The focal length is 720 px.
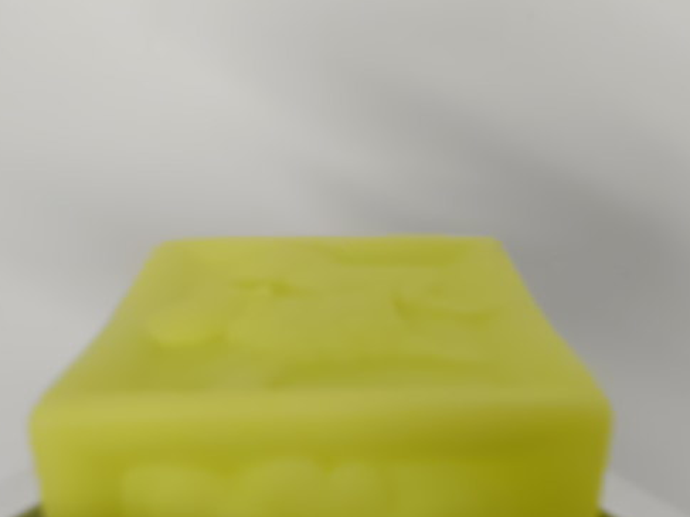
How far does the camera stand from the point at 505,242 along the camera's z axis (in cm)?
23.1

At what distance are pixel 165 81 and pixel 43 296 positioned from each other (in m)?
0.083

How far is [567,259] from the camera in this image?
0.234 meters

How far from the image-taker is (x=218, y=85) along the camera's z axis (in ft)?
0.701

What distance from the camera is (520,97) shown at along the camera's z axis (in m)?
0.217

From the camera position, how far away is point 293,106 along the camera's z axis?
21.6 centimetres

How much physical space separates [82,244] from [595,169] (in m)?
0.164

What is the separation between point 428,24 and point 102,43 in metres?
0.096

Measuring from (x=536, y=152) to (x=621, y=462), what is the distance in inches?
4.60

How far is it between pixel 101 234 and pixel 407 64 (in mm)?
110

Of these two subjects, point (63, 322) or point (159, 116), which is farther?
point (63, 322)

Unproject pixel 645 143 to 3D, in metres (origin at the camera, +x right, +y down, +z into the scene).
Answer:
(0.092, -0.035, 0.222)

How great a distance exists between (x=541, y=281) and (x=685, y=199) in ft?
0.165

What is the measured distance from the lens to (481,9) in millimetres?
208

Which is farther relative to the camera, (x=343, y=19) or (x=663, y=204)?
(x=663, y=204)

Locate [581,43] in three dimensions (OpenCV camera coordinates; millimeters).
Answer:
(70, -63, 212)

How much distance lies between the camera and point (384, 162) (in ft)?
0.729

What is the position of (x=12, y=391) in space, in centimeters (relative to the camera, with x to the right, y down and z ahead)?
(-11.4, 4.5, 24.6)

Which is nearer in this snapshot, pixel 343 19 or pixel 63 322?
pixel 343 19

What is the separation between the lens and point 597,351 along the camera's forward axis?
0.244 metres

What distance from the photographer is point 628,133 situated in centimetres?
22.1
